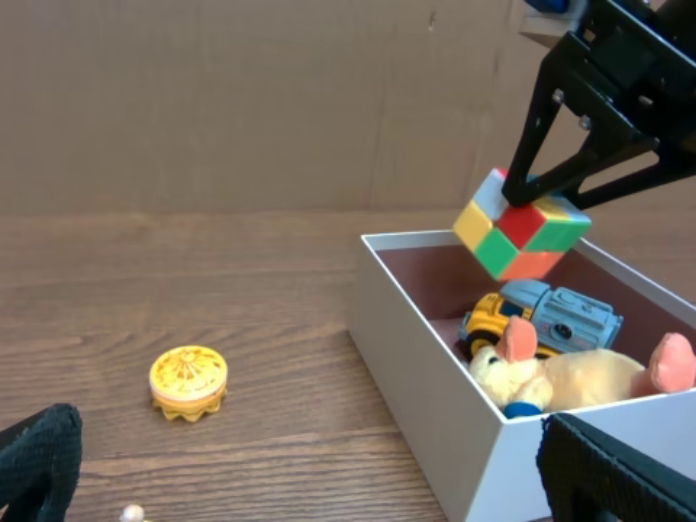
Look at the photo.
distance camera to the spot at pixel <174, 477>: 27 cm
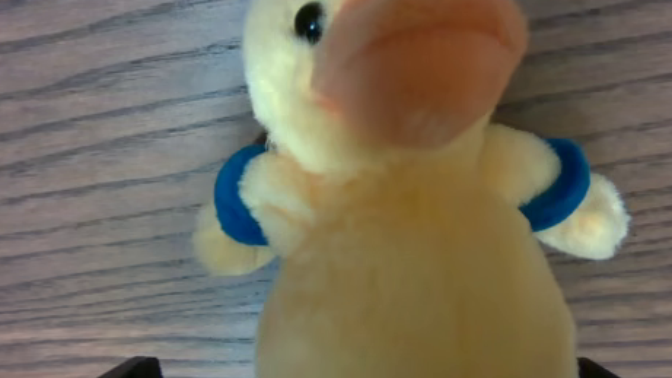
distance camera to the spot at pixel <627, 148>: 12 cm
